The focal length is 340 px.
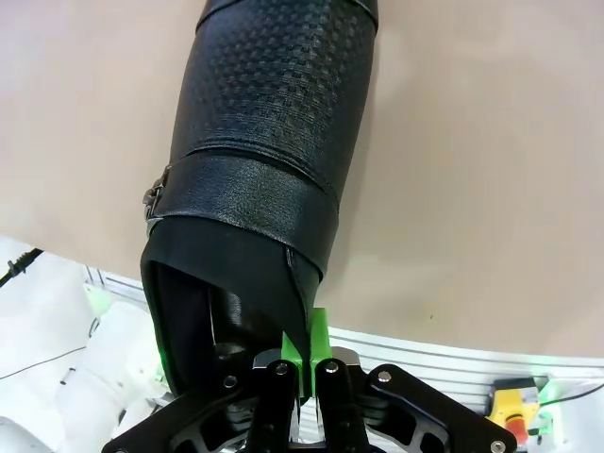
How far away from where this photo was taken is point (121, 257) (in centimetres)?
27.8

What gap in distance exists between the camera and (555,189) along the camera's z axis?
16.2 cm

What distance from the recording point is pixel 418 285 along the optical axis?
22.0 cm

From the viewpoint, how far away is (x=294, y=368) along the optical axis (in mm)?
104

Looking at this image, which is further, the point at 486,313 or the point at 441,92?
the point at 486,313

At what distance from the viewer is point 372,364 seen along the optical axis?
0.486 meters

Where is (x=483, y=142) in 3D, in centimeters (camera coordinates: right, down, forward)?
(9.7, -4.8, 16.2)

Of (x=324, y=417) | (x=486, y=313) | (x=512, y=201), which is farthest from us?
(x=486, y=313)

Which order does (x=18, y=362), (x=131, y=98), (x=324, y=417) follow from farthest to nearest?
(x=18, y=362) → (x=131, y=98) → (x=324, y=417)

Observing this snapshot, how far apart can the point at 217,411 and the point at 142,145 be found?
0.188 meters

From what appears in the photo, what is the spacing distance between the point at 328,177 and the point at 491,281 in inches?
6.17

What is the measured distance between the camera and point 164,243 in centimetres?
9.8

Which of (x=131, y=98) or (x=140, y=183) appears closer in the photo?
(x=131, y=98)

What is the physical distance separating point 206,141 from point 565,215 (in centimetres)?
20.4

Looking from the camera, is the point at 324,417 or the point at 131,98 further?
the point at 131,98

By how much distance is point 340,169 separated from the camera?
12.1cm

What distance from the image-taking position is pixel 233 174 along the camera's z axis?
0.101 metres

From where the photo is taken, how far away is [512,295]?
0.206 metres

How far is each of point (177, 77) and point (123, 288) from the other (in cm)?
46.4

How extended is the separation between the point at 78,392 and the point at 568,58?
0.626 metres

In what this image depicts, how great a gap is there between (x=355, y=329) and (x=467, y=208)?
127 millimetres

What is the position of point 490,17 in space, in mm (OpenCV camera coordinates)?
(92, -106, 127)

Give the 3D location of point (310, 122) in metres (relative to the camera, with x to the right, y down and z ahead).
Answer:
(0.003, -0.037, 0.110)
